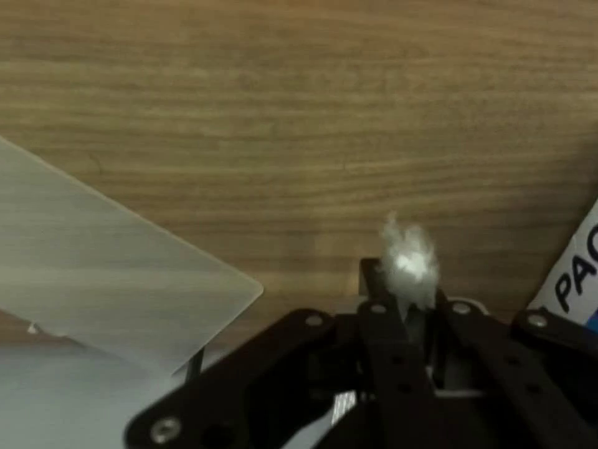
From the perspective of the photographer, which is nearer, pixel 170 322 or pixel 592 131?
pixel 592 131

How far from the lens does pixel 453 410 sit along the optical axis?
91 millimetres

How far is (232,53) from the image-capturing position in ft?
0.51

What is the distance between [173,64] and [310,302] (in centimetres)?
12.8

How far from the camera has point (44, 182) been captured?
184 millimetres

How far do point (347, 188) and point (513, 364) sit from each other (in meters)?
0.11

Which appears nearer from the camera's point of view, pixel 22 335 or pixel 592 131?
pixel 592 131

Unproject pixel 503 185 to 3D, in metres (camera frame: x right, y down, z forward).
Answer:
(0.085, -0.016, 0.189)

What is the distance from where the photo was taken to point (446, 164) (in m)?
0.18

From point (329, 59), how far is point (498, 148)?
0.08 meters

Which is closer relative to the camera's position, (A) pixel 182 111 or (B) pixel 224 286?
(A) pixel 182 111

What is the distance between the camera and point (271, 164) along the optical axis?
0.18 metres

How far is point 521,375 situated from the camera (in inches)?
3.61

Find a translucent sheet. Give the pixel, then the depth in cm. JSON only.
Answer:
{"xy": [85, 249], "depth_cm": 20.5}

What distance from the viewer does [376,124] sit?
0.17 metres

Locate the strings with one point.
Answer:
(410, 265)

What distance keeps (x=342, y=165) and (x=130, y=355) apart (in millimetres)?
161

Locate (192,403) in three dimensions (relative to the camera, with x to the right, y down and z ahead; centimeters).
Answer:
(-2.1, 3.5, 9.1)

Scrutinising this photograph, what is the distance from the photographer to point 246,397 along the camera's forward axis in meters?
0.09
